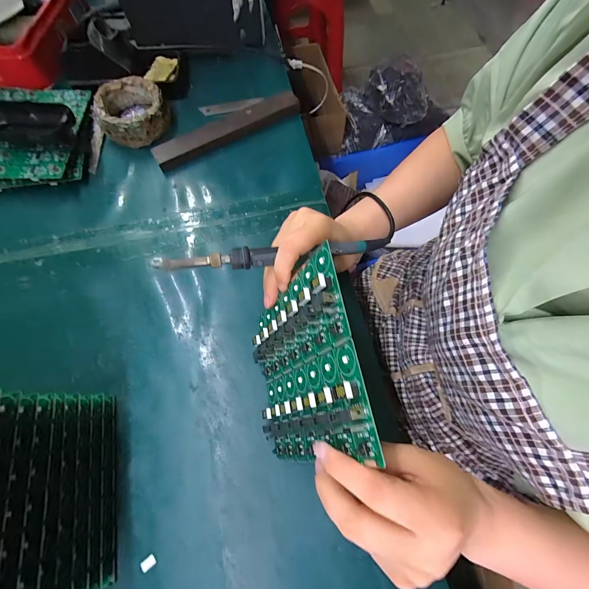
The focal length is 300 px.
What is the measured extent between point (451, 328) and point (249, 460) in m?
0.210

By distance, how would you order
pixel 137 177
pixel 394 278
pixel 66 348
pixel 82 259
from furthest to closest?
1. pixel 394 278
2. pixel 137 177
3. pixel 82 259
4. pixel 66 348

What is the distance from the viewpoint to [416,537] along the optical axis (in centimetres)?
15.6

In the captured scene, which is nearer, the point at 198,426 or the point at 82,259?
the point at 198,426

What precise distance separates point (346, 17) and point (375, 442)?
188.8 cm

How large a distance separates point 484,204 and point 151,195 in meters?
0.361

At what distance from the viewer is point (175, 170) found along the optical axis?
1.294 feet

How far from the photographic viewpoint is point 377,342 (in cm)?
42.2

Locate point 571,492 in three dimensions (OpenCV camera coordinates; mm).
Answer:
(151, 108, 166)

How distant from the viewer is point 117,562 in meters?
0.250

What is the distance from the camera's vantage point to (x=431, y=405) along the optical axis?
1.117 ft

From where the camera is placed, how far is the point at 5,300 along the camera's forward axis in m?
0.334

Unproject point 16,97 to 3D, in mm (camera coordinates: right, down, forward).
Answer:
(-368, -262, 404)

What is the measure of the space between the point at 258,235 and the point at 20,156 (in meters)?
0.307

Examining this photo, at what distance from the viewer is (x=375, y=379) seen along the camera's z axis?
423mm

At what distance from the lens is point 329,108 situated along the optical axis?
0.876 meters

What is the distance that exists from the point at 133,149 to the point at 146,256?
6.53 inches

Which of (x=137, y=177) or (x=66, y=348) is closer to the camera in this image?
(x=66, y=348)

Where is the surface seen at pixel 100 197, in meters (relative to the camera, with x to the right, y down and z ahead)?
(-0.243, -0.122, 0.380)

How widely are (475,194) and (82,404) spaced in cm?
36.9

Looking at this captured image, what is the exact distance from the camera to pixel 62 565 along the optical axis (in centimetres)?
21.9

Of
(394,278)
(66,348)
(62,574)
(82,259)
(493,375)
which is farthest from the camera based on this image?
(394,278)
